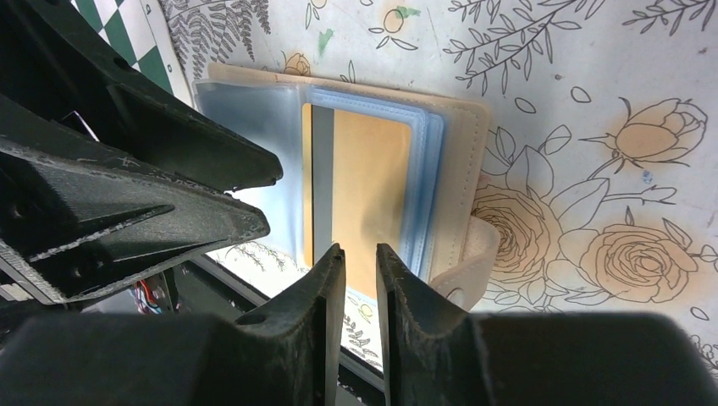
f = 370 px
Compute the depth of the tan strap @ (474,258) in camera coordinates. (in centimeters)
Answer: I'd say 13.1 centimeters.
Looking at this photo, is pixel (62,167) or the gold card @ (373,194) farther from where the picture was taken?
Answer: Farther: the gold card @ (373,194)
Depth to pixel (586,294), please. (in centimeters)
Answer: 12.2 centimeters from the camera.
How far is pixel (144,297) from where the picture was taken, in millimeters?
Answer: Roughly 438 millimeters.
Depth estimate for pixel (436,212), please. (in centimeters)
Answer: I'd say 14.0 centimeters.
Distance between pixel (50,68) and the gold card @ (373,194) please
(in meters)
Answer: That's roughly 0.137 meters.
